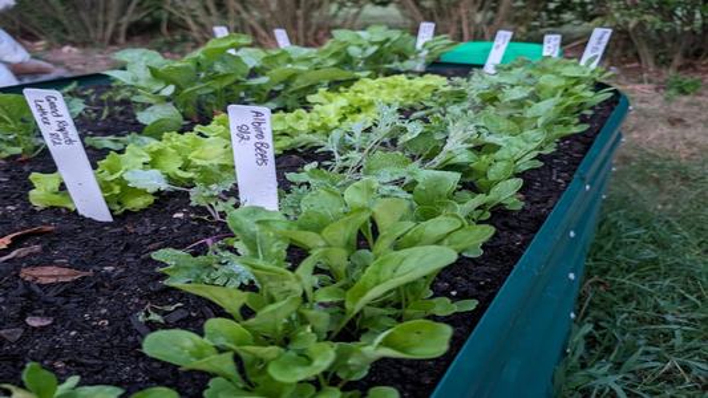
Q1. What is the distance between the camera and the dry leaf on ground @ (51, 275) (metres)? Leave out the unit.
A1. 0.625

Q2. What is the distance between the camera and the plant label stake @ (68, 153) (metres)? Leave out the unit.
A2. 0.686

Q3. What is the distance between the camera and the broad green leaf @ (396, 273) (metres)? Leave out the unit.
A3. 0.497

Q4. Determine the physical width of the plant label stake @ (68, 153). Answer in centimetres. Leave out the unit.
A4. 2.6

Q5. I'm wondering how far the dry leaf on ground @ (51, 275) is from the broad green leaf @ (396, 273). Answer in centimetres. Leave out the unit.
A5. 28.9

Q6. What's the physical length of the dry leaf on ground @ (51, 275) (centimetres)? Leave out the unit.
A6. 5.5

